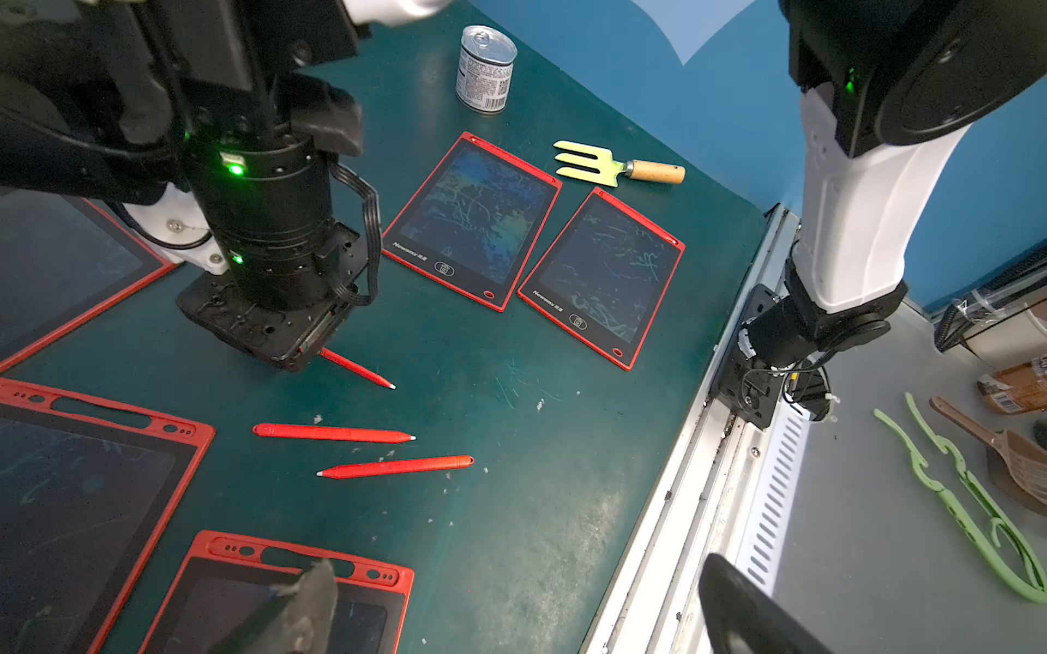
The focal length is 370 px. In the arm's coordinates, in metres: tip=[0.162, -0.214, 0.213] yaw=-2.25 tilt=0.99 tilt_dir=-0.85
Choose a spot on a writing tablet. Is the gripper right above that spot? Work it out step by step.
Writing tablet: at (85, 492)
Spot straight below the gripper: (448, 568)
Gap right in the picture ~ -0.231 m
Gap up in the picture ~ 0.040 m
Picture right, in the arm's axes = (cos(yaw), sin(yaw)) = (cos(-2.25), sin(-2.25)) = (-0.628, -0.778)
Picture up, in the arm's axes = (-sin(yaw), cos(yaw)) = (0.778, -0.628)
Move = gap right * picture right + gap up * picture up = -0.231 * (-0.628, -0.778) + 0.040 * (0.778, -0.628) = (0.176, 0.155) m
New position = tip + move = (0.162, -0.214) + (0.176, 0.155) = (0.338, -0.059) m
Length of the move = sqrt(0.176**2 + 0.155**2) = 0.235 m
Lined up (within 0.02 m)? 0.235 >= 0.02, so no
